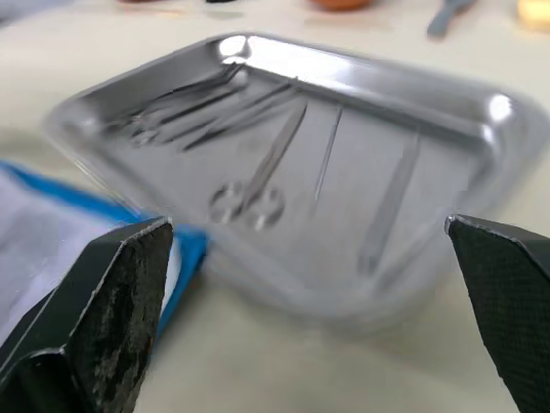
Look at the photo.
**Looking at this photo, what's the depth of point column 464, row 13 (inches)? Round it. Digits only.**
18

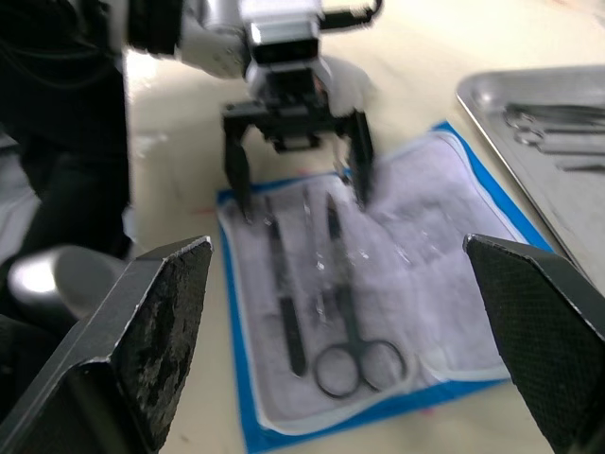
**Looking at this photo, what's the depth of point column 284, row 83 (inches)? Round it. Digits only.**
10

